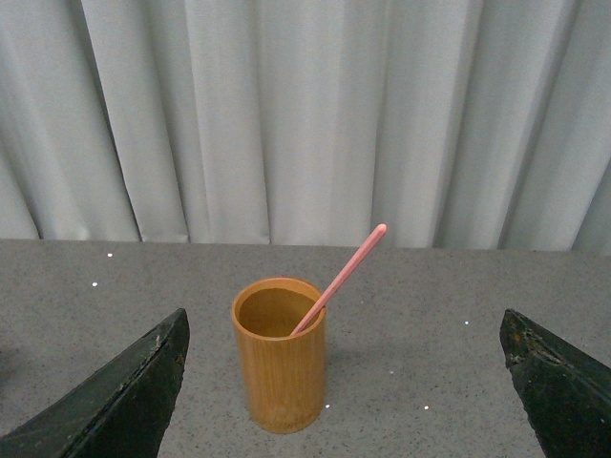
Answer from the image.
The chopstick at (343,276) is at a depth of 30.0 cm.
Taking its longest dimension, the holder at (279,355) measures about 14.5 cm.
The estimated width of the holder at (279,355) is 7.4 cm.
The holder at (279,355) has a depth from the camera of 30.1 cm.
